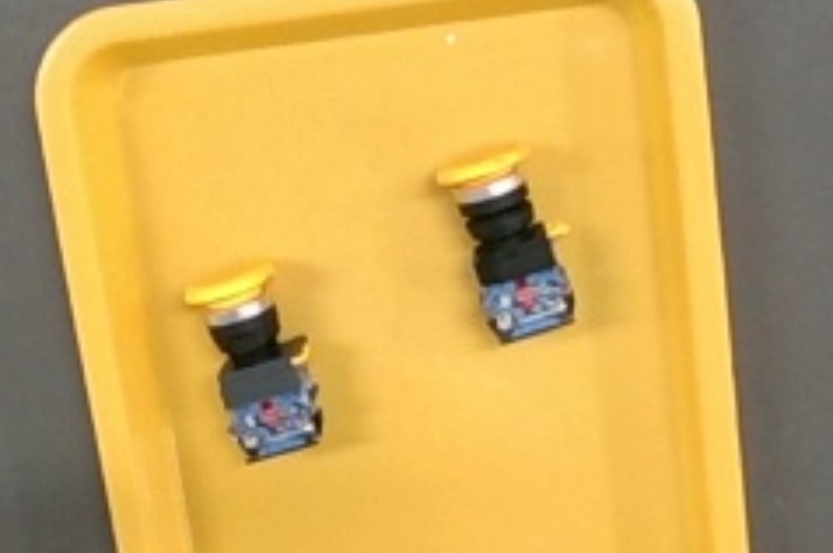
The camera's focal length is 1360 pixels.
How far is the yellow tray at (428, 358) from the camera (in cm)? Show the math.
Physical size ≈ 26.3 cm
Edges: (93, 396), (726, 326)
Apparent size = √((726 - 93)² + (396 - 326)²) = 637 px
Depth = focal length · physical size / apparent size = 1360 · 26.3 / 637 = 56.2 cm
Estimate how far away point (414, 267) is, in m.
0.578
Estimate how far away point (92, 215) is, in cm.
55.2
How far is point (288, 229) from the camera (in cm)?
57.7
